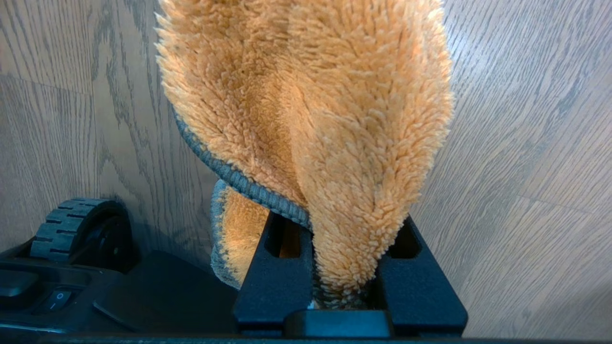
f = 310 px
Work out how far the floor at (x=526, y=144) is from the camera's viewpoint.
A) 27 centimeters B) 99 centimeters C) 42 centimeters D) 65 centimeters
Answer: C
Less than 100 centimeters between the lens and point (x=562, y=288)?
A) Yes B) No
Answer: A
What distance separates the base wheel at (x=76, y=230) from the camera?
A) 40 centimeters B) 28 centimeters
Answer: A
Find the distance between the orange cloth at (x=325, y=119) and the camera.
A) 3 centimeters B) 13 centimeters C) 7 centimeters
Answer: C
